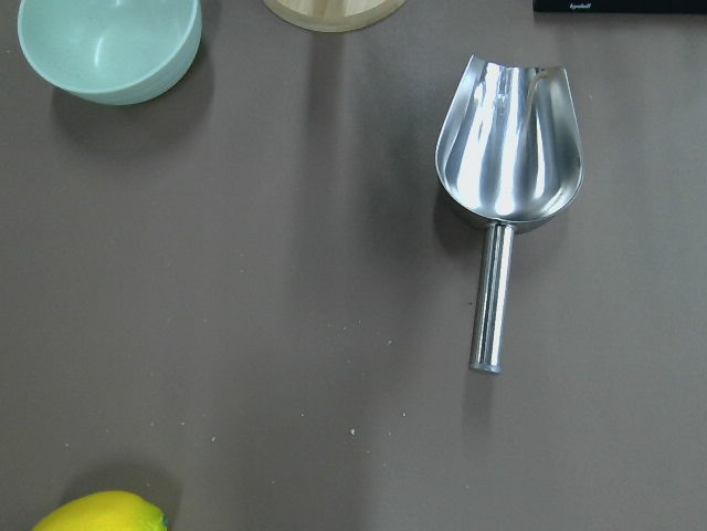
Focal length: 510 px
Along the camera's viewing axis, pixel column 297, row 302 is 37.2cm out.
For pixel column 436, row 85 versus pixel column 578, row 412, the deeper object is pixel column 436, row 85.
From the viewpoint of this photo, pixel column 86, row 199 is 40.0cm away.
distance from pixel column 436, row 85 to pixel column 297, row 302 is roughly 20.0cm
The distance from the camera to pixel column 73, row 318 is 38.2cm.
